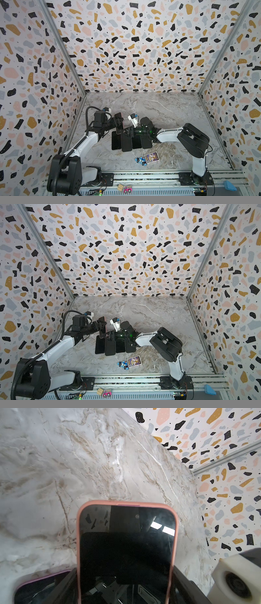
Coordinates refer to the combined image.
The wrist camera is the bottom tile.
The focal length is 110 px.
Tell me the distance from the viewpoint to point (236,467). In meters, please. 0.689
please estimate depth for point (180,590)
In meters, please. 0.071
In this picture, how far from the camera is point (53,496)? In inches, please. 6.9
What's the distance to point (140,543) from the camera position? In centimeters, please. 8.1
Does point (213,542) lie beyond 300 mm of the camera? yes
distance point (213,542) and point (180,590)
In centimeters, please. 80.5
